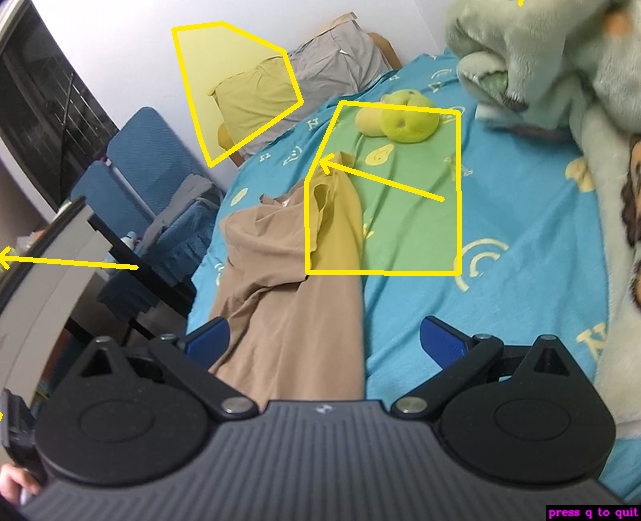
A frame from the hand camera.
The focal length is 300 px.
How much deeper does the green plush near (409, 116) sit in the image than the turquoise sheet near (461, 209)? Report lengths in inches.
6.3 inches.
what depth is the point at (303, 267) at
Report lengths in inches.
14.7 inches.
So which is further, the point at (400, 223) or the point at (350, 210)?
The point at (350, 210).
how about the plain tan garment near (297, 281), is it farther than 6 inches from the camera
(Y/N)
Y.
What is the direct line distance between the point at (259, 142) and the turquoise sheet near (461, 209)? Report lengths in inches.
35.8 inches.
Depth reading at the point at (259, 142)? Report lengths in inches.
42.1 inches.
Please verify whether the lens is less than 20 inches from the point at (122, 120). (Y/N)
N.
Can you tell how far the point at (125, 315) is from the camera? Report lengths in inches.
48.3 inches.
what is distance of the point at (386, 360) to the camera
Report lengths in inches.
9.8 inches.
